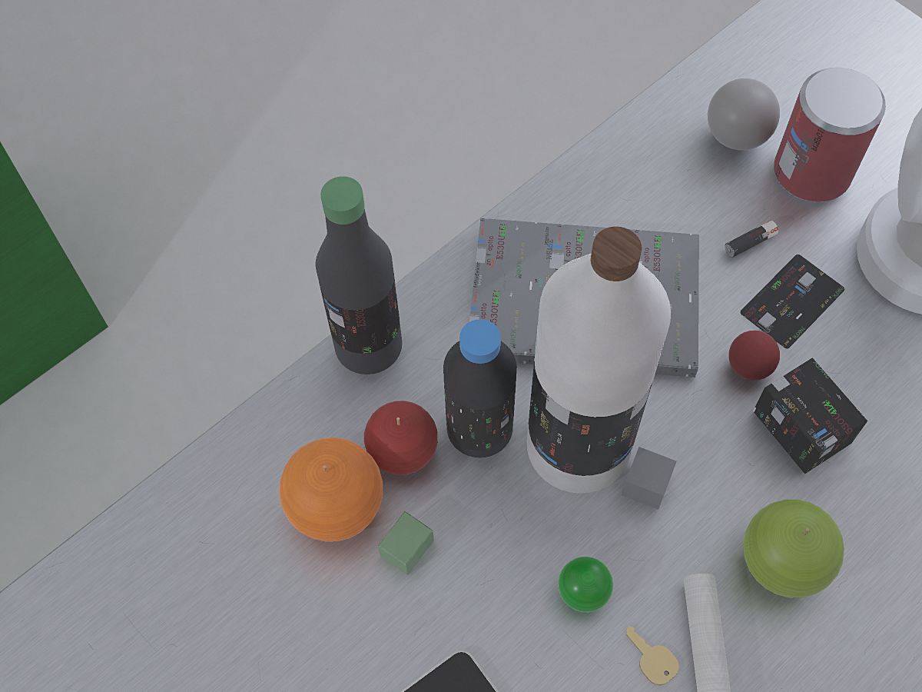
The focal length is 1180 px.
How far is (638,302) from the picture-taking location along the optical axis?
2.462 ft

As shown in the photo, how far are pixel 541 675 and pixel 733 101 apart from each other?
21.37 inches

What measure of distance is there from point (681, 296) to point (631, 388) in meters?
0.26

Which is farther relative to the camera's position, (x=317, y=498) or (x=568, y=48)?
(x=568, y=48)

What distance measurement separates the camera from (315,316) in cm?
213.4

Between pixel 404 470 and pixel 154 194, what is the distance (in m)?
1.46

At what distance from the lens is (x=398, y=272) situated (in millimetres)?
2174

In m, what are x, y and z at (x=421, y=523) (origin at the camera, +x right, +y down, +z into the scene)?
(-0.031, 0.141, 0.940)

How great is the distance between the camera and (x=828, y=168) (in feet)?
3.47

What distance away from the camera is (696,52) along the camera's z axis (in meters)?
1.19

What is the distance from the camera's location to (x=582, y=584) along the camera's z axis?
901 mm

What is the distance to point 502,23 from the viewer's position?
96.35 inches

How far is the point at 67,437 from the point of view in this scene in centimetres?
203.0

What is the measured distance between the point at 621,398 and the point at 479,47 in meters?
1.73

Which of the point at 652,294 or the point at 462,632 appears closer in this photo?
the point at 652,294

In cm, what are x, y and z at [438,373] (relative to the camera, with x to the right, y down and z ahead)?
(-2.0, 2.4, 103.2)

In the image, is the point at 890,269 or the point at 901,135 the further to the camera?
the point at 901,135

